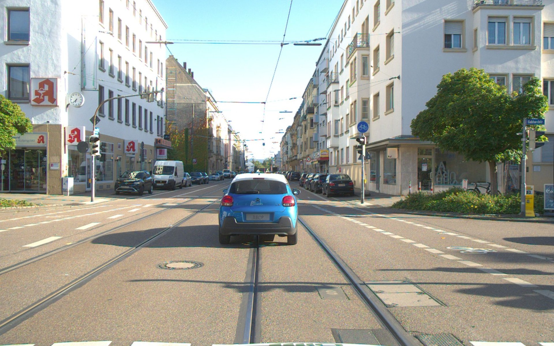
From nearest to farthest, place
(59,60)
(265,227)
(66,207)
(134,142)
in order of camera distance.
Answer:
(265,227) < (66,207) < (59,60) < (134,142)

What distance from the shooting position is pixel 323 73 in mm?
63271

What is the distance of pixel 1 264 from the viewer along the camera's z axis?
25.9 ft

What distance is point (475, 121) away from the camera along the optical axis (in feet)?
58.4

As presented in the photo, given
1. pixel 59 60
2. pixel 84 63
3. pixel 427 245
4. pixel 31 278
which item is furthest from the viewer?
pixel 84 63

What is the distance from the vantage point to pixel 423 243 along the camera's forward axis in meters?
10.5

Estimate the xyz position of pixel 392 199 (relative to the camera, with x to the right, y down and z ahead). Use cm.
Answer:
(620, 155, 2609)

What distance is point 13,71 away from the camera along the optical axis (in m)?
27.8

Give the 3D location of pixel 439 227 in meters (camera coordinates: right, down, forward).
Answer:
(4.67, 1.63, 13.77)

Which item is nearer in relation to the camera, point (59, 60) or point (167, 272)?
point (167, 272)

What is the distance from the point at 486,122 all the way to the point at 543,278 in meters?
12.1

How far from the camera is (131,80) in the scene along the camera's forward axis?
41067 millimetres

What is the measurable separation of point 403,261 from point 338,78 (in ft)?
148

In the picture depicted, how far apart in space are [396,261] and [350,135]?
31808 millimetres

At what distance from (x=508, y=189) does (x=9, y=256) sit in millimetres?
20932

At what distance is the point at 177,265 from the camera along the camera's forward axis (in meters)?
7.79

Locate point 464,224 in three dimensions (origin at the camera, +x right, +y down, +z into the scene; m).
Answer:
(5.86, 1.65, 14.97)

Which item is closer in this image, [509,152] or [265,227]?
[265,227]

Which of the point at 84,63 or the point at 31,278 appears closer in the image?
the point at 31,278

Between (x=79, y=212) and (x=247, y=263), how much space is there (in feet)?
44.1

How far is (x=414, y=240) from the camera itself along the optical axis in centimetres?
1105

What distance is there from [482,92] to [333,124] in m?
33.8

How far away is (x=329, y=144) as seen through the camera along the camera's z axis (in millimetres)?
53215
